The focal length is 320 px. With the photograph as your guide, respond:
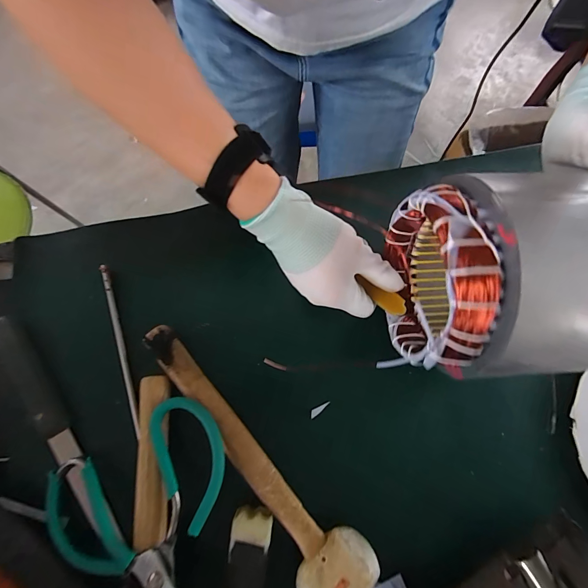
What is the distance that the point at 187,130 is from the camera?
0.23 metres

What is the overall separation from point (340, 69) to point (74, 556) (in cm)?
59.3

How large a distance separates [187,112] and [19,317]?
0.26m

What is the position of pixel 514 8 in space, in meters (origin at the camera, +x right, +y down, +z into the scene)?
(1.165, -1.508, 1.700)

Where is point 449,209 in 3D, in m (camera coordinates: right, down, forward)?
(0.102, -0.055, 0.211)

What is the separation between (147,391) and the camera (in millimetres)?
280

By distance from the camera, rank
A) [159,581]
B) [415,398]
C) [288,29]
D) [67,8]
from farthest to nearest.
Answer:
[288,29]
[415,398]
[159,581]
[67,8]

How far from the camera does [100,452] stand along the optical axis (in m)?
0.28

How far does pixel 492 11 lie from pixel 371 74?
6.522ft

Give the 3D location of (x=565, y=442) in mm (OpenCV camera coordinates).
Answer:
(243, 133, 288)

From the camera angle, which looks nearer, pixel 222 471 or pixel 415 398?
pixel 222 471

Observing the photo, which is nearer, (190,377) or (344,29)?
(190,377)

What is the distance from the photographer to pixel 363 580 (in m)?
0.23

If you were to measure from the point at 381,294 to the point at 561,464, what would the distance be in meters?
0.21

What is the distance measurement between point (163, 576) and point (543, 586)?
26.8cm

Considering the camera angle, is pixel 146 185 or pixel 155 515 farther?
pixel 146 185

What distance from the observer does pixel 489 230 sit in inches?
8.12

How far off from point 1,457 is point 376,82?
1.972 ft

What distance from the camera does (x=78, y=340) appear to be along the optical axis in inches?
12.00

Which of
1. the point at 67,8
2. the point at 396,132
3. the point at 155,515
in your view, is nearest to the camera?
the point at 67,8

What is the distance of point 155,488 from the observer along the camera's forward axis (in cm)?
25.4

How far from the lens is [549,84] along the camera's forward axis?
1.18 m

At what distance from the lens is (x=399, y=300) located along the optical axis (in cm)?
30.7
